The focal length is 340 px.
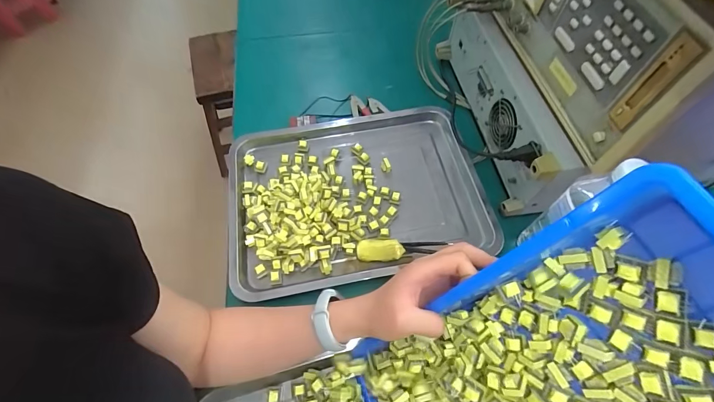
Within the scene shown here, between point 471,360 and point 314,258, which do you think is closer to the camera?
point 471,360

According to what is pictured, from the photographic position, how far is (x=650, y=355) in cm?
23.2

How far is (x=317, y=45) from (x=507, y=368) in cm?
75.8

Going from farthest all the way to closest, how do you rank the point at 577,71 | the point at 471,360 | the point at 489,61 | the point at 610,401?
the point at 489,61, the point at 577,71, the point at 471,360, the point at 610,401

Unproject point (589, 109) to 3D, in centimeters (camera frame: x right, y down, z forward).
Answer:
(27.5, -10.8, 40.5)

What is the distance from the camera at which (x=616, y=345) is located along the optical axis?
24.7 centimetres

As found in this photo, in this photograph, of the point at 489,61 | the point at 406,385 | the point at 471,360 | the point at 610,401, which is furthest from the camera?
the point at 489,61

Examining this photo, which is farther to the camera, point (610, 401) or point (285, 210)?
point (285, 210)

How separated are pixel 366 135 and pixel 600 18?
35.4 centimetres

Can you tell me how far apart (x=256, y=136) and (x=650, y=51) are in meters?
0.53

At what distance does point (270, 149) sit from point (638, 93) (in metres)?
0.50

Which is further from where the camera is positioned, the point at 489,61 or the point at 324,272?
the point at 489,61

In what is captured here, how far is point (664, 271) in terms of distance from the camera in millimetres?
226

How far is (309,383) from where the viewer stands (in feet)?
1.32

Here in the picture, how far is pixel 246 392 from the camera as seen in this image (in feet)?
1.38

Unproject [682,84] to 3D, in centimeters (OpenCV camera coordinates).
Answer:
(28.3, -10.1, 29.6)

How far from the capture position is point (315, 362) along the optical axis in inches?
16.76

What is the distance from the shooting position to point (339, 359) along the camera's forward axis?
404 mm

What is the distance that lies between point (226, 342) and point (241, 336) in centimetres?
1.7

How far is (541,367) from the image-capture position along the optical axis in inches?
11.40

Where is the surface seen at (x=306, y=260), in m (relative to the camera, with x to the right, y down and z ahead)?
(-0.071, 0.084, 0.480)

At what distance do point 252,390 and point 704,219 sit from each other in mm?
458

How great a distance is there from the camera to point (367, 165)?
0.58 meters
